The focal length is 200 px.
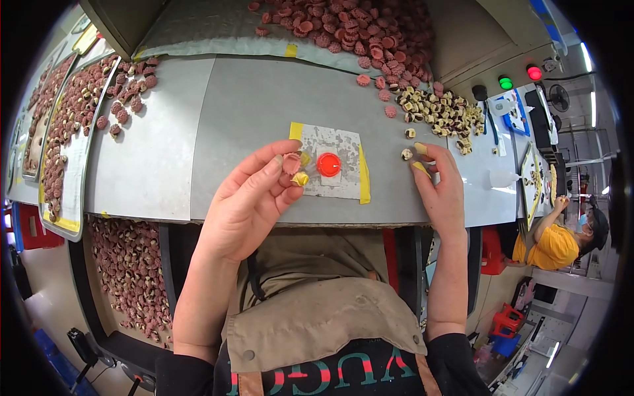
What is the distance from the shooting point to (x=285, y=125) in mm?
239

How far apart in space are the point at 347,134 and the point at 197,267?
0.246 meters

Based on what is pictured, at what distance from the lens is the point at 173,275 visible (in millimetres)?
279

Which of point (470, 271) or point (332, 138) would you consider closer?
point (332, 138)

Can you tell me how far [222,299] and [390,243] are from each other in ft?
1.855

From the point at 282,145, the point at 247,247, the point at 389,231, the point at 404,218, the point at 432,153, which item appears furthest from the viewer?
the point at 389,231

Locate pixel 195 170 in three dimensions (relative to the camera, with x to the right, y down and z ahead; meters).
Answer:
(-0.146, -0.040, 0.216)

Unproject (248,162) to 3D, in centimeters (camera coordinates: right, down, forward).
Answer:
(-6.4, -3.9, 18.6)

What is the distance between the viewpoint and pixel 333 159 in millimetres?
247

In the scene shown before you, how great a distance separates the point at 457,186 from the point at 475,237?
2.117 ft

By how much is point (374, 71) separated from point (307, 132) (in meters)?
0.155

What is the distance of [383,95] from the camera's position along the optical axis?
0.264 metres

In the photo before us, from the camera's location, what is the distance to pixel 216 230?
171 millimetres

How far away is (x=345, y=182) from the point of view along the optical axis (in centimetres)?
25.7

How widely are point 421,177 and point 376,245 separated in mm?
213

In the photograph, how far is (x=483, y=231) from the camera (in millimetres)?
597

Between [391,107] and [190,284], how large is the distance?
0.366 meters

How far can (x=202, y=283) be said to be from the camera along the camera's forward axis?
0.633 ft

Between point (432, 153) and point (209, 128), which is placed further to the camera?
point (432, 153)

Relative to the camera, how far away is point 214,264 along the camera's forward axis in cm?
18.8

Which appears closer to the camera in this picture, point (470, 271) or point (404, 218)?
point (404, 218)

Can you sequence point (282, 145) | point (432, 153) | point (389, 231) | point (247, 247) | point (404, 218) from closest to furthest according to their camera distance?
point (282, 145) → point (247, 247) → point (432, 153) → point (404, 218) → point (389, 231)

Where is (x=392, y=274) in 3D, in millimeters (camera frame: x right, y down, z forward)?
(278, 252, 659)
